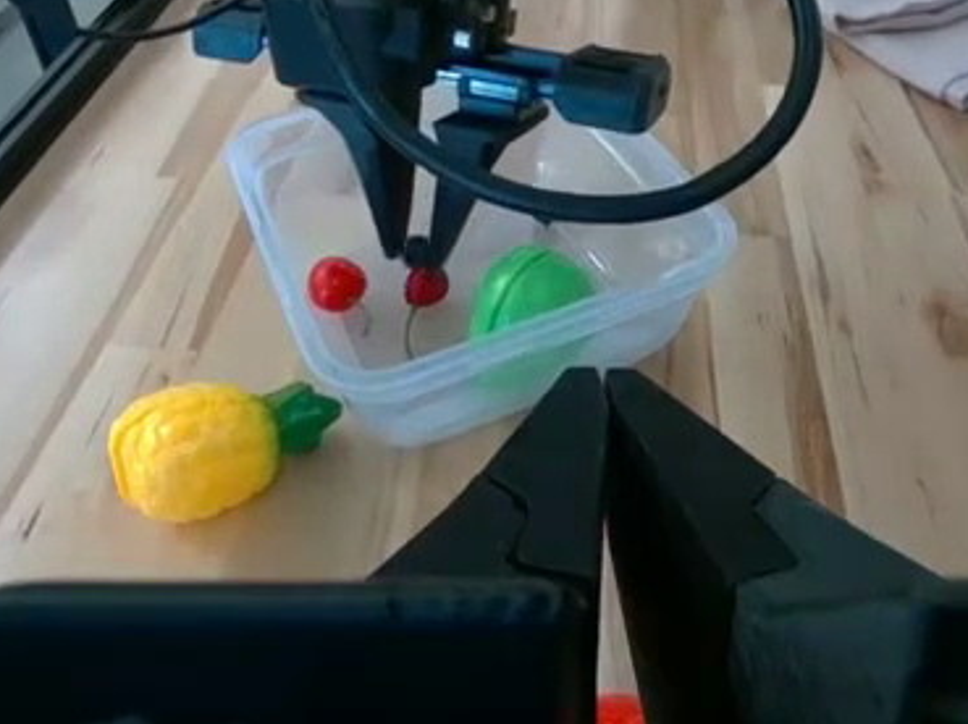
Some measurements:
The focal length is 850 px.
> Tell the distance of the fingers tips to the tiny red cherry at column 337, row 284. Report lengths in inches.
10.7 in.
> lateral offset of the yellow fruit at column 203, row 436 from the gripper fingers (inches)?
Probably 4.9 in to the left.
> How far is it, along the gripper's heading, from the fingertips to the yellow fruit at column 203, row 436 (inches)?
Something like 6.1 in.
> Up-down offset from the TCP line to the yellow fruit at column 203, row 436, per the wrist camera (inches)?
Jog 3.9 in down.
